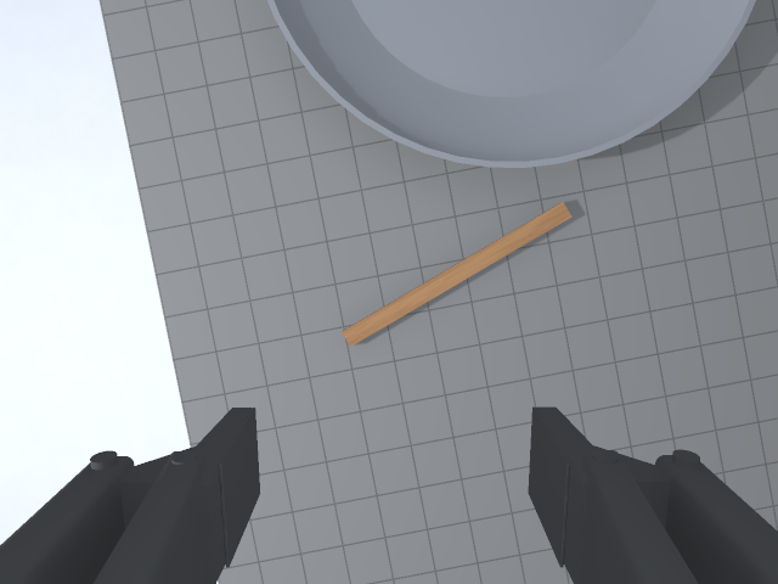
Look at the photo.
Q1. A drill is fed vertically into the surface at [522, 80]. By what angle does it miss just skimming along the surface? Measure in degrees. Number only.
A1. 90

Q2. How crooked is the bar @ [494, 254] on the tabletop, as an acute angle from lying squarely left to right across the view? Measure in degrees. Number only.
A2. 30

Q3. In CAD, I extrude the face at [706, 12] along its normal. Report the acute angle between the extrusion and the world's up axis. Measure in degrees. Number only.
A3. 25

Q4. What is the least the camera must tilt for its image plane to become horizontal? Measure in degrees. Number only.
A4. 1

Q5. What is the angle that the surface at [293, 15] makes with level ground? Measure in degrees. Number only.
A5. 32

